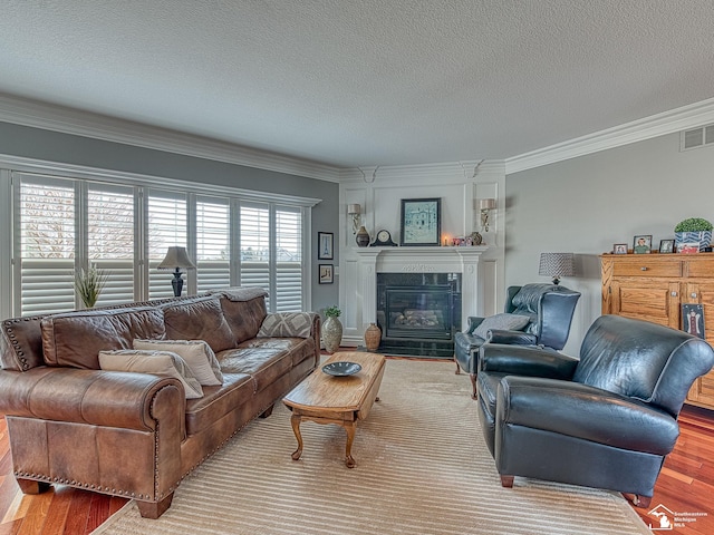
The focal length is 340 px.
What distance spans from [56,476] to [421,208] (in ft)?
15.4

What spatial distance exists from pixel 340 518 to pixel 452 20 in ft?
9.32

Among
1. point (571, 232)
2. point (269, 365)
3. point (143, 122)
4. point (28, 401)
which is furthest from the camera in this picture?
point (571, 232)

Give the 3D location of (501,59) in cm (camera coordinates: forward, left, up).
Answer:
(247, -104, 149)

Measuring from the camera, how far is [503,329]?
3443mm

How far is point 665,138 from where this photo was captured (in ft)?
11.5

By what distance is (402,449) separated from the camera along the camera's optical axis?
2.36 metres

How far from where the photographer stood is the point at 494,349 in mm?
2613

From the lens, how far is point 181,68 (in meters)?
2.59

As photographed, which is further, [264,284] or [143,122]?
[264,284]

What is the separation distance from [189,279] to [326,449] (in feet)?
9.26

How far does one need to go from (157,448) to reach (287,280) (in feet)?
11.1

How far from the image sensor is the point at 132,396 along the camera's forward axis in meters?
1.64

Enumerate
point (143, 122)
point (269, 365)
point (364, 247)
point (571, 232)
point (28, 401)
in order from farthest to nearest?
point (364, 247) → point (571, 232) → point (143, 122) → point (269, 365) → point (28, 401)

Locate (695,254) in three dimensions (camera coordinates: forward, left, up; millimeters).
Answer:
(2906, -2858, 108)

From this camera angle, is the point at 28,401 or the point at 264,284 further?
the point at 264,284

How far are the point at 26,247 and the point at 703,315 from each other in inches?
237

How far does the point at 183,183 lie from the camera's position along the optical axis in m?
4.12

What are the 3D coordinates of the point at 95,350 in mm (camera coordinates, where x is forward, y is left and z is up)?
(2072, 1574, -500)

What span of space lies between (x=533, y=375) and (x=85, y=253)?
4.27 metres

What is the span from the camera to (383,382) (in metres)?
3.75

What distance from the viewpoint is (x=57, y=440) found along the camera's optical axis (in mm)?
1785

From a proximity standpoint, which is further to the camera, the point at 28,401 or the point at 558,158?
the point at 558,158
